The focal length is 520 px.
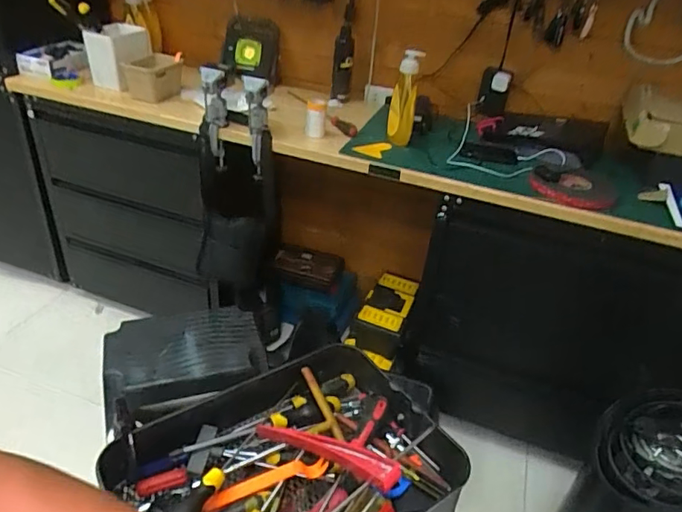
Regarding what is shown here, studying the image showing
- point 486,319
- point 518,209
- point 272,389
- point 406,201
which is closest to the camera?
point 272,389

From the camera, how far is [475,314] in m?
1.48

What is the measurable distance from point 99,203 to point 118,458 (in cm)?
130.6

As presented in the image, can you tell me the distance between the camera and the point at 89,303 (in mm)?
2061

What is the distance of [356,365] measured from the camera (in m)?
0.84

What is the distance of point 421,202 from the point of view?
1.61m

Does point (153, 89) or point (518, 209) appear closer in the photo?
point (518, 209)

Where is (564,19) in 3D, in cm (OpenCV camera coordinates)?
(58.7, -62.0, 136.5)

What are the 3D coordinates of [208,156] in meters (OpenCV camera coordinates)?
(-0.378, -0.283, 1.482)

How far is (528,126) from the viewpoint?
1440mm

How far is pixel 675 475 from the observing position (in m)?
0.92

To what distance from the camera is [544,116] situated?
4.799ft

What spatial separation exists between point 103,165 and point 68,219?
334 millimetres

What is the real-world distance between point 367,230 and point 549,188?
0.80 meters

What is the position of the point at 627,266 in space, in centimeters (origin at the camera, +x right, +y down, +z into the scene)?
(67.2, 2.4, 122.2)

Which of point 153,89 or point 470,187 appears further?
point 153,89

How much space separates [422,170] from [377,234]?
0.60 meters

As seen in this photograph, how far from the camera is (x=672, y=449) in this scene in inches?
37.90

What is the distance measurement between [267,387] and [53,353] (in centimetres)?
147.7

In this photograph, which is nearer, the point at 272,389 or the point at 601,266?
the point at 272,389

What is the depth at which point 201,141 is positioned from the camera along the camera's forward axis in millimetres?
1448

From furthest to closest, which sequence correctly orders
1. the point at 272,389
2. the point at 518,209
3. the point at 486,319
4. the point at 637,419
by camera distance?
1. the point at 486,319
2. the point at 518,209
3. the point at 637,419
4. the point at 272,389

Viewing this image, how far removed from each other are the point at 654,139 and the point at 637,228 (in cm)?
26.8
